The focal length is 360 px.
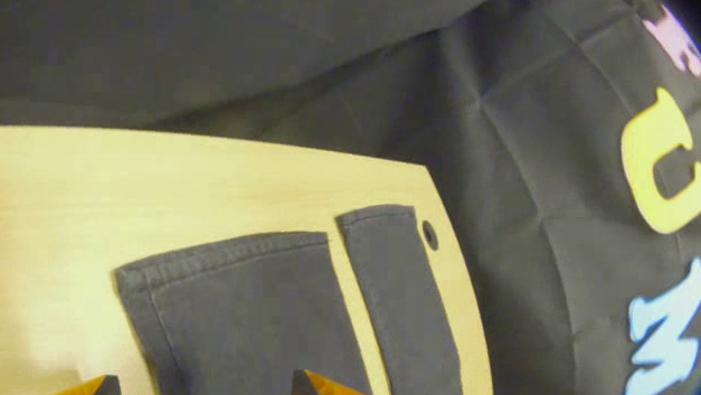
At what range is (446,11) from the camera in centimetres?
107.4

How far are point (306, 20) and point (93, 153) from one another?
0.897 m

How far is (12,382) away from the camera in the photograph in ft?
0.350

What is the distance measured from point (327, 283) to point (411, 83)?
102.2 centimetres

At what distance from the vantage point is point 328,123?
1.340m

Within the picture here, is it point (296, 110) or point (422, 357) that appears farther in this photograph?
point (296, 110)

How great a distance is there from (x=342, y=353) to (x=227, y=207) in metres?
0.203

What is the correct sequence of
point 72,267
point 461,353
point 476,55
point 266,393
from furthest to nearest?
1. point 476,55
2. point 461,353
3. point 266,393
4. point 72,267

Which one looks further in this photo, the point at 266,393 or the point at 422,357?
the point at 422,357

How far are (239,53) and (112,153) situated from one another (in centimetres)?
84.2

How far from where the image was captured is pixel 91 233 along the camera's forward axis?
7.56 inches

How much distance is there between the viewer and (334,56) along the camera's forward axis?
1143mm

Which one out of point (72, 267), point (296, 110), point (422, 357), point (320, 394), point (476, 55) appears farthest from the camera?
point (296, 110)

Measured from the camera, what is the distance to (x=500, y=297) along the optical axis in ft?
2.960

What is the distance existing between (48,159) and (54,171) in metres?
0.012

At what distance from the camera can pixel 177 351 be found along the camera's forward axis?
201mm

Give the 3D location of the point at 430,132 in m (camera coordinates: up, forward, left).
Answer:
(0.230, 1.124, -0.270)

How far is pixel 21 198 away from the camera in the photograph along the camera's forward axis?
15.8 cm

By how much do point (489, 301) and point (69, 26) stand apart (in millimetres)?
1290

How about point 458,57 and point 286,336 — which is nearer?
point 286,336

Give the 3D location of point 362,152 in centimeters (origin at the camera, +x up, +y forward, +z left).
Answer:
(17.1, 123.2, -4.8)

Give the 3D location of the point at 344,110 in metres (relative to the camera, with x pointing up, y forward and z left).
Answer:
(0.365, 1.316, 0.004)

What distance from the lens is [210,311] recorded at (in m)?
0.238
